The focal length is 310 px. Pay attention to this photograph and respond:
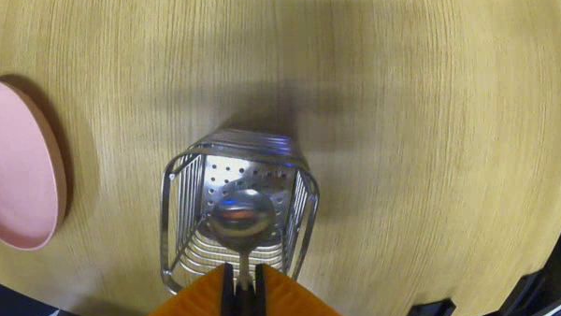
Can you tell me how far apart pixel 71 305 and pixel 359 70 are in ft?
1.570

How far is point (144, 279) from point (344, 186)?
0.234m

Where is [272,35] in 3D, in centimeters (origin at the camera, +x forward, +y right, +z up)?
(21.7, -0.4, 10.8)

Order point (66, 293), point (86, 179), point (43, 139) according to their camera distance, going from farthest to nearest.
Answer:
point (66, 293)
point (86, 179)
point (43, 139)

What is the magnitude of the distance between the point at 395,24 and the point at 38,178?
0.374 metres

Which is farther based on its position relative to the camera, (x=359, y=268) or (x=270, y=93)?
(x=359, y=268)

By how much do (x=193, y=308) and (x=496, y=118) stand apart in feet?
0.950

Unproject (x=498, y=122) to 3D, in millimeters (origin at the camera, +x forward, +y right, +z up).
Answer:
(233, 207, 34)

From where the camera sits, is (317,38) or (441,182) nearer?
(317,38)

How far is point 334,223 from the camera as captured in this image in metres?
0.262

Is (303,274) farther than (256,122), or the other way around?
(303,274)

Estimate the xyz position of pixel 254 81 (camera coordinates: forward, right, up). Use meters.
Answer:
(0.229, -0.019, 0.067)

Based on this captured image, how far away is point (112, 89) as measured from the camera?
22.9cm

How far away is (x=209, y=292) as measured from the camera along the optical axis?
0.111m

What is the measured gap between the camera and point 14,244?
0.241m

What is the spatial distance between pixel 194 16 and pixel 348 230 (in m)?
0.245

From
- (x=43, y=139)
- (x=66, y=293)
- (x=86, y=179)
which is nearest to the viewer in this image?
(x=43, y=139)

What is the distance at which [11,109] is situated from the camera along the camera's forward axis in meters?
0.221

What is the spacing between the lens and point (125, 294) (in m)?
0.292

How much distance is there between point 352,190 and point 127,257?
236 millimetres

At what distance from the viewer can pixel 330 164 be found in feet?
0.812

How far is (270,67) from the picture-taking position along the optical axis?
8.87 inches

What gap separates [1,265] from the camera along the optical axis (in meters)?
0.294
